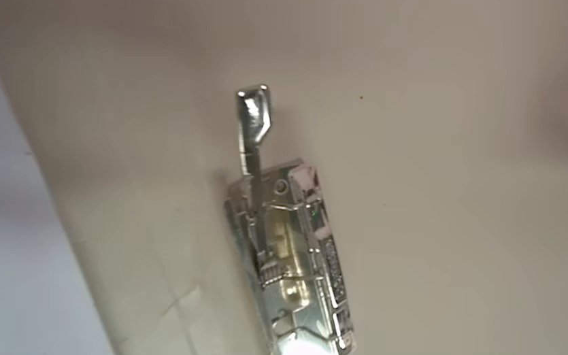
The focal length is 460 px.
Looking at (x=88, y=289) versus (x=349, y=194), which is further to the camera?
(x=349, y=194)

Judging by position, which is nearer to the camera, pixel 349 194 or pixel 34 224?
pixel 34 224

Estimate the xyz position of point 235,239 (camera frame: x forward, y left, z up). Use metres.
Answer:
(0.168, 0.016, -0.021)

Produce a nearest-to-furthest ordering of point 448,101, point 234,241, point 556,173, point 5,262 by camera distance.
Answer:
point 5,262 < point 234,241 < point 448,101 < point 556,173

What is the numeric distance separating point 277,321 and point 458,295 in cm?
9.9

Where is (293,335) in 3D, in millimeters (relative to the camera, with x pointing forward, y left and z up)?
(177, -5, -57)

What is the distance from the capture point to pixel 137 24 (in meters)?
0.150

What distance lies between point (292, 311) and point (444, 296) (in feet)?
0.279

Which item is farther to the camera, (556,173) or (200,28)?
(556,173)

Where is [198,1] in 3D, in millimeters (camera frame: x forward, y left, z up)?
(155, 25, 52)

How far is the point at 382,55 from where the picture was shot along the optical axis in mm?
182

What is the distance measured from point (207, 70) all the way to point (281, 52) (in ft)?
0.087

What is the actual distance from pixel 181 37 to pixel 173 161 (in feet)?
0.120

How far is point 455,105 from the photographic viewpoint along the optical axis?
0.654ft

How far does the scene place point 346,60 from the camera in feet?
0.579

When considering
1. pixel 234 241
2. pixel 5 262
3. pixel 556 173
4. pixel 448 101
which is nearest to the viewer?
pixel 5 262

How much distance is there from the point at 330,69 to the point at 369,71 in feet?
0.057

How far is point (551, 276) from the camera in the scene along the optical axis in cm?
24.5

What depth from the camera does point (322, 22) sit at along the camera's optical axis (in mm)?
171

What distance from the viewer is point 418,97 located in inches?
7.53

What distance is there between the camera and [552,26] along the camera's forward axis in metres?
0.217

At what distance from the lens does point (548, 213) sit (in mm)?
236

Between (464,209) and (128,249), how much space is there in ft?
0.478
